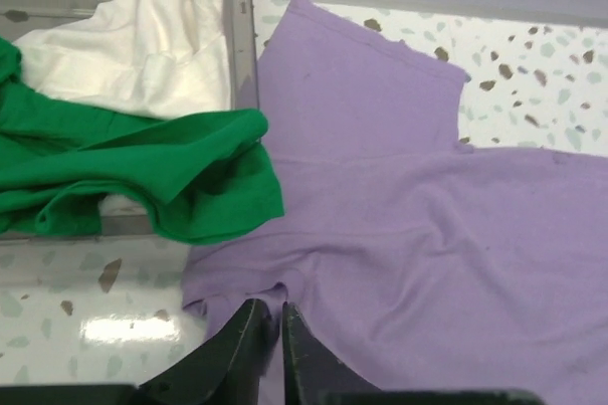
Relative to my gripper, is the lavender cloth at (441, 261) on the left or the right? right
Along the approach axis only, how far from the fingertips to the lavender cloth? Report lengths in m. 0.129
